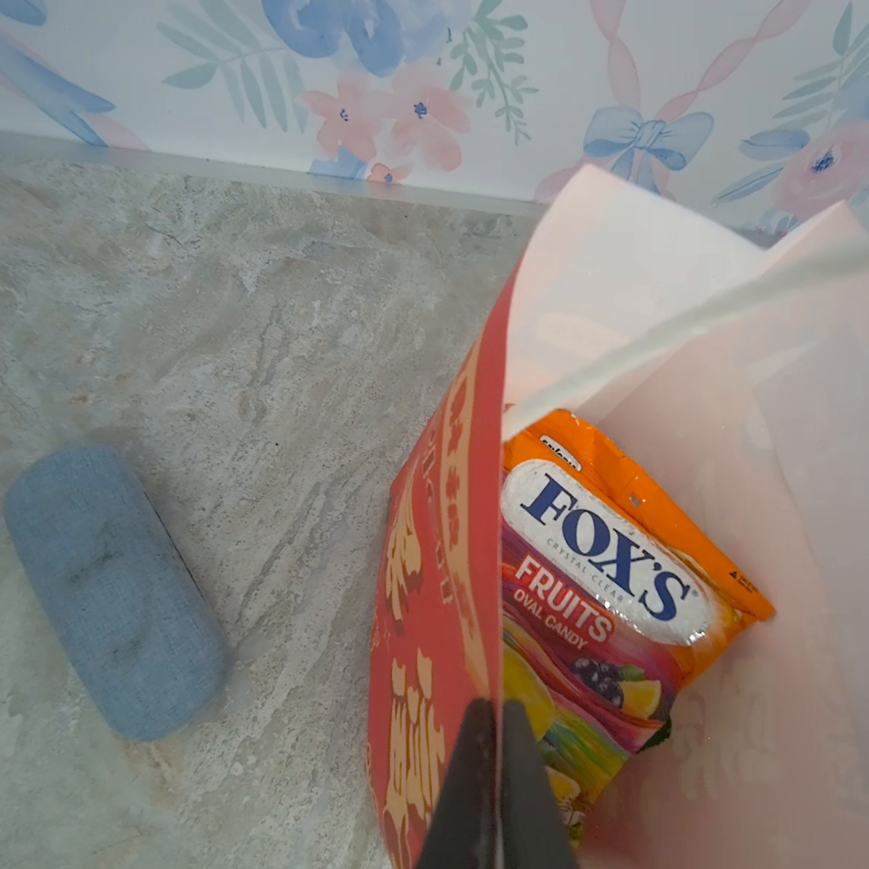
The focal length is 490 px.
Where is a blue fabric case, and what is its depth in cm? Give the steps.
Pixel: (129, 613)
Endpoints: (41, 459), (188, 720)
Size in the image = sqrt((188 - 41)^2 + (720 - 459)^2) = 300 px
True size: about 15.7 cm
Depth = focal length * true size / size in the image = 490 * 15.7 / 300 = 25.6 cm
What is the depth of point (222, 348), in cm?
35.7
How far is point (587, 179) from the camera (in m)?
0.134
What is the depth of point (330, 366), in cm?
37.8
